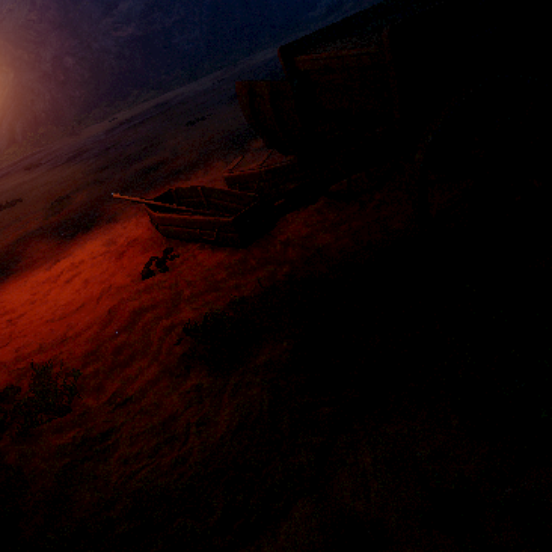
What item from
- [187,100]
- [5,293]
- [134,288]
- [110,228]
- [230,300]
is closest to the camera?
[230,300]

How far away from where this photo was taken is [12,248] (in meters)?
7.82

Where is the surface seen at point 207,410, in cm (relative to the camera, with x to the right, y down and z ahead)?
(-43, 80, 296)

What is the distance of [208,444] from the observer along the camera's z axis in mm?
2782

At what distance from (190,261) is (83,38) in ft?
98.6

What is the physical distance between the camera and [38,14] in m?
29.6

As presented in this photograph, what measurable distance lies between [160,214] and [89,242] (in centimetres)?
176

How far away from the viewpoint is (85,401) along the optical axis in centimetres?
339

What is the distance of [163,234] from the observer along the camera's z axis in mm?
5705

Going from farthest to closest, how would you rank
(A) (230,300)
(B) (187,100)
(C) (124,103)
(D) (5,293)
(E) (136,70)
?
(E) (136,70), (C) (124,103), (B) (187,100), (D) (5,293), (A) (230,300)

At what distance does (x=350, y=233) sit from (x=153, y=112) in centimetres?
1605

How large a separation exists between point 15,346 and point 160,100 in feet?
62.8

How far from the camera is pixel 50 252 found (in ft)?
22.3

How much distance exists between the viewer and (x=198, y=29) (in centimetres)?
2860

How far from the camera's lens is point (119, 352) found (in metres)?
3.87

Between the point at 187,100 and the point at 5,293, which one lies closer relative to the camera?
the point at 5,293

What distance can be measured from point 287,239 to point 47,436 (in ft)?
8.62

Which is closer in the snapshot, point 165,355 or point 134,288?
point 165,355

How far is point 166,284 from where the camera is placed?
4.63m

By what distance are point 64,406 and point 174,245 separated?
248cm

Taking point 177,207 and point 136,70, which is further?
point 136,70

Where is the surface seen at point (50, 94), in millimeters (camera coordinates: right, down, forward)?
(-14025, -11289, 27416)

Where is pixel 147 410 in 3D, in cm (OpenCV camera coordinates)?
(-86, 88, 317)
